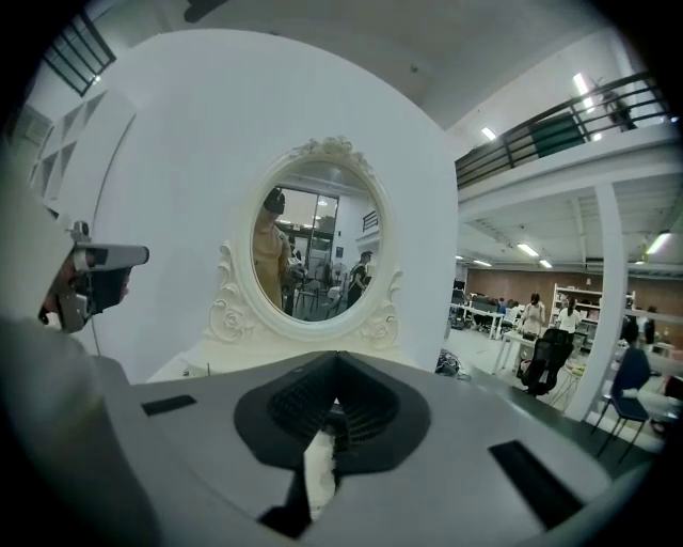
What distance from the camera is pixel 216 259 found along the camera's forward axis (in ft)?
1.411

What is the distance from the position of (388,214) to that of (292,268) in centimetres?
38.7

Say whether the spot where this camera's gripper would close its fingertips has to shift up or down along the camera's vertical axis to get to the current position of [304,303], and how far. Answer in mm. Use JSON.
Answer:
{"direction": "down", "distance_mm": 58}

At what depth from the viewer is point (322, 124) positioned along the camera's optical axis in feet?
1.598

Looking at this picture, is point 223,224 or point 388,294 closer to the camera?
point 223,224

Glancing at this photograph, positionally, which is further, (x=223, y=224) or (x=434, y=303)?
(x=434, y=303)

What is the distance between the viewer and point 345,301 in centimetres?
57.2

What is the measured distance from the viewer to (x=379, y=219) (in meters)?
0.569

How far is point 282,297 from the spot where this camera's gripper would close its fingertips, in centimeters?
44.9

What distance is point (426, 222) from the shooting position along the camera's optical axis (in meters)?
0.623

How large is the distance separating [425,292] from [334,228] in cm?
45.3

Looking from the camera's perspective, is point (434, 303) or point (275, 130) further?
point (434, 303)

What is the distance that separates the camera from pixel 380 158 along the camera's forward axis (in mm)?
547

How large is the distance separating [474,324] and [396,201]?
18.419 ft

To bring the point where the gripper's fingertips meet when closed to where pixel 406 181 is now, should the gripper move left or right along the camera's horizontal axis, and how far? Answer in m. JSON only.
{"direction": "right", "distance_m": 0.272}

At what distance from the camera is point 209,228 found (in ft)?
1.386

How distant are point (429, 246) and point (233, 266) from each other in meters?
0.733

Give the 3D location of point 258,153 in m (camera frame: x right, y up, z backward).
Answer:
(-0.284, 0.406, -0.446)

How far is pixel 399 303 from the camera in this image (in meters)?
0.587

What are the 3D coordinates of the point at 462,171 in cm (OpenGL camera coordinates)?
(221.1, 182.8, -225.7)

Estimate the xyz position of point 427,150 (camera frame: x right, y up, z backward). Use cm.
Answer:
(42.5, 60.1, -63.2)

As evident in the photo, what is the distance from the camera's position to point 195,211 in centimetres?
40.2

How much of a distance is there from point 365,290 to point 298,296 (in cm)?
24.0

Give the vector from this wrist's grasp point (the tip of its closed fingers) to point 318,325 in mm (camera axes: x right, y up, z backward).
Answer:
(-71, -129, -422)

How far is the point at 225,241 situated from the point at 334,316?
0.437 meters
